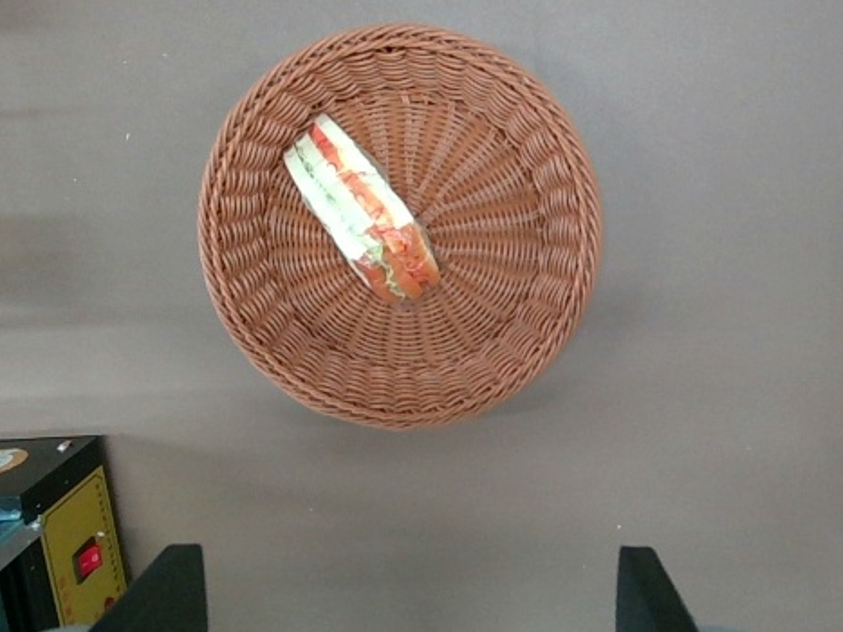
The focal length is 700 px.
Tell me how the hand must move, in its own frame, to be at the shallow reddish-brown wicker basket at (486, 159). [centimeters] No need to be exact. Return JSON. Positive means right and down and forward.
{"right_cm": 3, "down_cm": -12, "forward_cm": 40}
